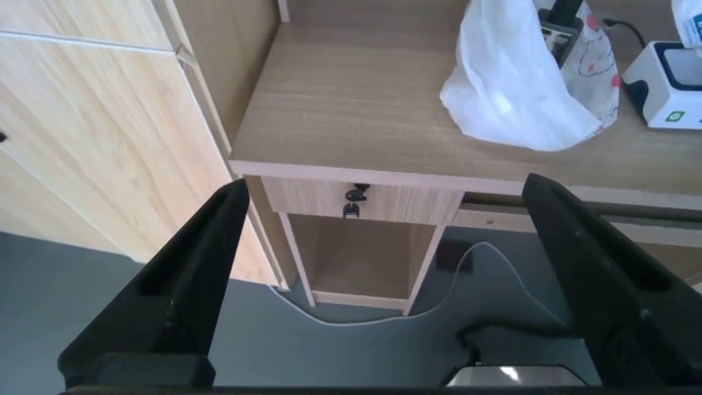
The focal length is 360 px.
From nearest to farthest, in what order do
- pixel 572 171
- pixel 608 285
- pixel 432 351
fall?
1. pixel 608 285
2. pixel 572 171
3. pixel 432 351

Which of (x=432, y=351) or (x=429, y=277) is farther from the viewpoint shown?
(x=429, y=277)

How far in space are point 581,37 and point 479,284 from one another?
2.456ft

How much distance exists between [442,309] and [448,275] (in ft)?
0.359

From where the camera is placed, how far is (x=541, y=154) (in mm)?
462

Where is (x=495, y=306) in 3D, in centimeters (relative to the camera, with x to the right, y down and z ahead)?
(43.4, 31.1, 104.2)

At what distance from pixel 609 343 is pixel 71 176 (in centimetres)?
84.9

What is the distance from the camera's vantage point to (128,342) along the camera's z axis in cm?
6.8

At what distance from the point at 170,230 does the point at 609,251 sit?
0.871 meters

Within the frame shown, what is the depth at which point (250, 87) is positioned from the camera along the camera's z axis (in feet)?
1.879

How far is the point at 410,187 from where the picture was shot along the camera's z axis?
45.2 centimetres

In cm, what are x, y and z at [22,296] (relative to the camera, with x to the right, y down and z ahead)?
(-101.8, 29.5, 108.4)

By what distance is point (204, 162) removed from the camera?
55.9cm

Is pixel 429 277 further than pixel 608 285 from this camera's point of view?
Yes

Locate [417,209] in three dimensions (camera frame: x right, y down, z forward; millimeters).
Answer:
(100, 10, 521)

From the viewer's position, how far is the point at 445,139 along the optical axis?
0.471 metres

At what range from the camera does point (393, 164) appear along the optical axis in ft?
1.462

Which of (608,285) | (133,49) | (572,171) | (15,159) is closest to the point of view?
(608,285)

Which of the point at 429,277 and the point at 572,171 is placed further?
the point at 429,277

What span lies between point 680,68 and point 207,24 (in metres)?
0.615

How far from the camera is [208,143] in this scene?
516 millimetres

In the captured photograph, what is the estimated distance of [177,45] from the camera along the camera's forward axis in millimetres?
391

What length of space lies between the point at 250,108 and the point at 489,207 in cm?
37.5
